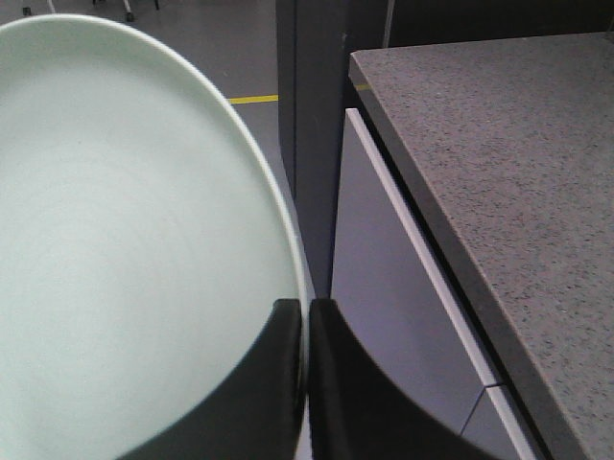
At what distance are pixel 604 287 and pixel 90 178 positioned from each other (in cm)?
38.1

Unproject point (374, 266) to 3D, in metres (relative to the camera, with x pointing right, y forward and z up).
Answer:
(0.100, 0.673, -0.075)

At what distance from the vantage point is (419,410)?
7.1 cm

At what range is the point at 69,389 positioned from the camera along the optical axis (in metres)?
0.157

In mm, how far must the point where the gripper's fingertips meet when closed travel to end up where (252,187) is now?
45

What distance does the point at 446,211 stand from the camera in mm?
442

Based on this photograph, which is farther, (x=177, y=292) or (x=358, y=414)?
(x=177, y=292)

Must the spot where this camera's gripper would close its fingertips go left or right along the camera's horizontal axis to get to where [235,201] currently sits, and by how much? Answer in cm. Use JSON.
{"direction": "left", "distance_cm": 2.1}

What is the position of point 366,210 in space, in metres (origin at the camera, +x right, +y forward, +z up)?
(0.090, 0.678, 0.005)

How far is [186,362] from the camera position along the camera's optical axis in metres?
0.147

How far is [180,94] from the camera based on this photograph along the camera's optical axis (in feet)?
0.478

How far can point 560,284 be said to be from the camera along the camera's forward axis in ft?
1.235

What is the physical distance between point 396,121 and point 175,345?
0.465 m

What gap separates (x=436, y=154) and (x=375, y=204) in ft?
0.459

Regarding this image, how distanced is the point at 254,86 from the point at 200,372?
2.416 m

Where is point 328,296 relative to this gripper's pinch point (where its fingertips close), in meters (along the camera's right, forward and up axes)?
(0.059, 1.046, -0.174)

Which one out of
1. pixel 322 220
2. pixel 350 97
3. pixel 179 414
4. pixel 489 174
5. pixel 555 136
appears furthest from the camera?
pixel 322 220

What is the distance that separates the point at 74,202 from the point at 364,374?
0.400 feet

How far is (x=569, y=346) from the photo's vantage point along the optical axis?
334 millimetres

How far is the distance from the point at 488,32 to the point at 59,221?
812 millimetres

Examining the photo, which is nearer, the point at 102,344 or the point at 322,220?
the point at 102,344

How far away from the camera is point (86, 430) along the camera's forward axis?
152 millimetres

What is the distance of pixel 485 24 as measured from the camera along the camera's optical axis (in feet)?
2.594

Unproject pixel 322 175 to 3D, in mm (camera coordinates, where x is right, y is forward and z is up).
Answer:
(41, 1060, 86)

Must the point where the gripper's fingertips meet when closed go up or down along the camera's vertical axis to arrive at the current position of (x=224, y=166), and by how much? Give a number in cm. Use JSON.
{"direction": "up", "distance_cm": 4.5}

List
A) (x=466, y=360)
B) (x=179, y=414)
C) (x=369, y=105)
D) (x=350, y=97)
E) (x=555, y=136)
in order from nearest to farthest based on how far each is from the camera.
(x=179, y=414), (x=466, y=360), (x=555, y=136), (x=369, y=105), (x=350, y=97)

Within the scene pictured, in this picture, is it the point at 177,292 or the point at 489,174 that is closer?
the point at 177,292
